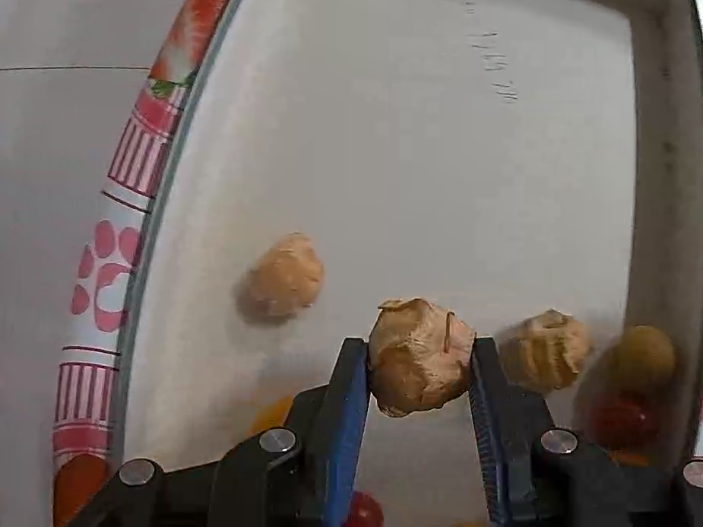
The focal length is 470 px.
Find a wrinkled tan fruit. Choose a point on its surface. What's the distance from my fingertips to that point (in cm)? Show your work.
Where the fingertips would meet: pixel (418, 353), depth ~ 13.1 cm
Wrinkled tan fruit: pixel (421, 357), depth ~ 10.8 cm
Forward = object depth - fingertip depth = 10.8 - 13.1 = -2.3 cm
Right of the fingertips ~ 0.1 cm
Down from the fingertips ~ -0.5 cm
Straight-line distance = sqrt(forward**2 + right**2 + down**2) = sqrt((-2.3)**2 + 0.1**2 + (-0.5)**2) = 2.4 cm
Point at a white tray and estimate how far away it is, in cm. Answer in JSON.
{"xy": [680, 138], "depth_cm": 19.3}
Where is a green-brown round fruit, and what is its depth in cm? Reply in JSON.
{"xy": [642, 358], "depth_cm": 16.1}
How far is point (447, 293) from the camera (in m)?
0.183
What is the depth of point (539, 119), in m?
0.200
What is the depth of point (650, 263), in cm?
18.9
